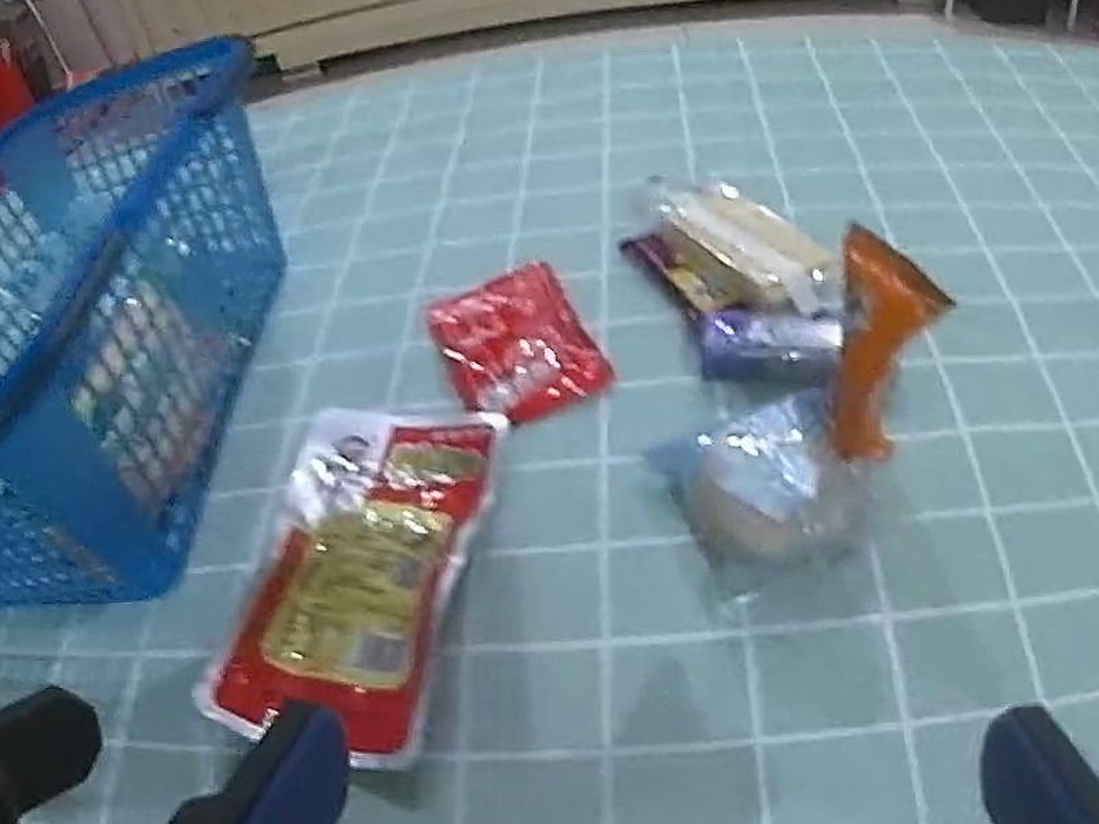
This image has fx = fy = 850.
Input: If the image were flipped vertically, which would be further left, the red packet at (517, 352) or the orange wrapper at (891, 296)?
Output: the red packet
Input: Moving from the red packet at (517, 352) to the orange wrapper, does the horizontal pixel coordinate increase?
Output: yes
